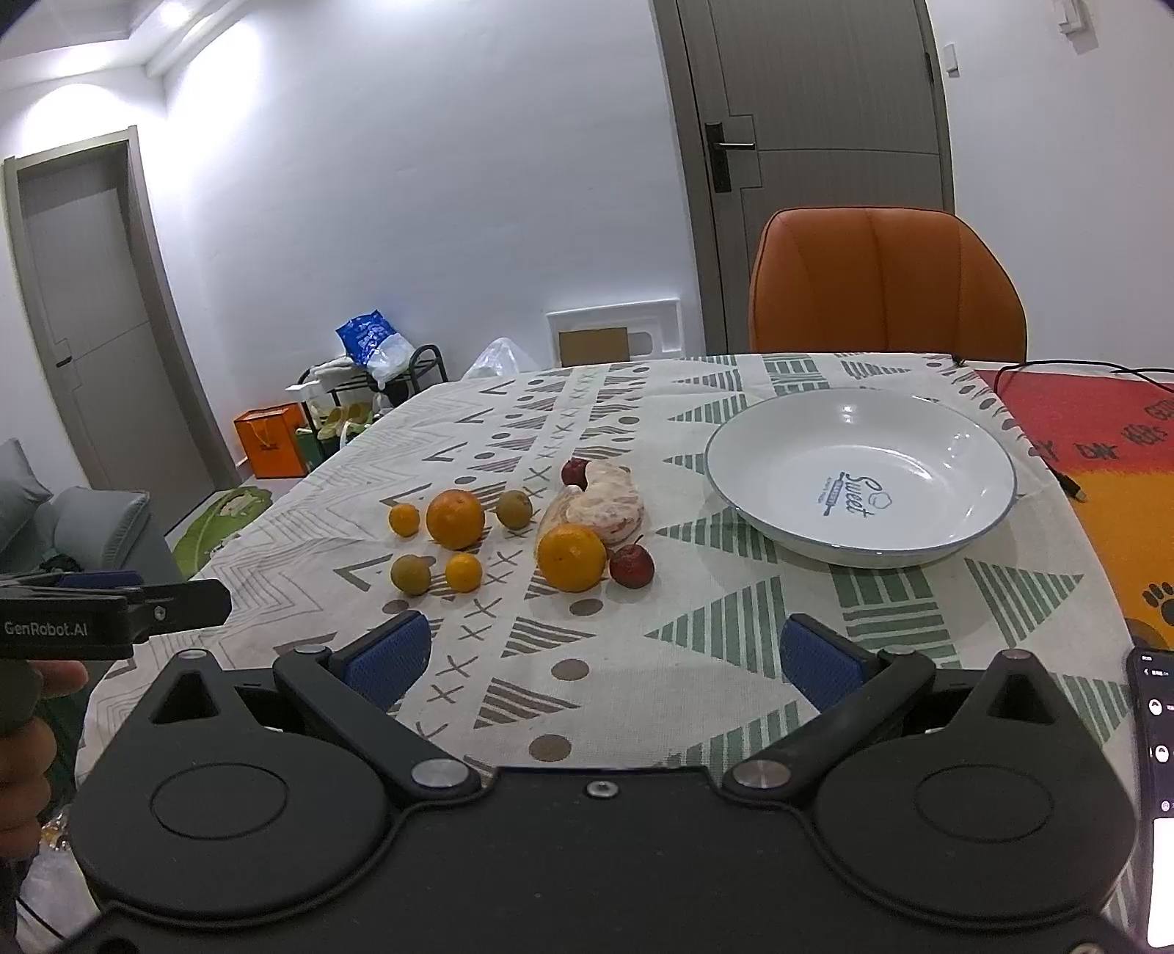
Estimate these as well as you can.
[request] Could you check which is nearer to the camera, the white plate at (845, 475) or the orange at (572, 558)?
[reply] The orange
[request] what depth is the dark red fruit at (633, 568) at
[reply] 31 cm
[request] Does the dark red fruit at (633, 568) stretch wider than 6 cm? Return a boolean.
[reply] False
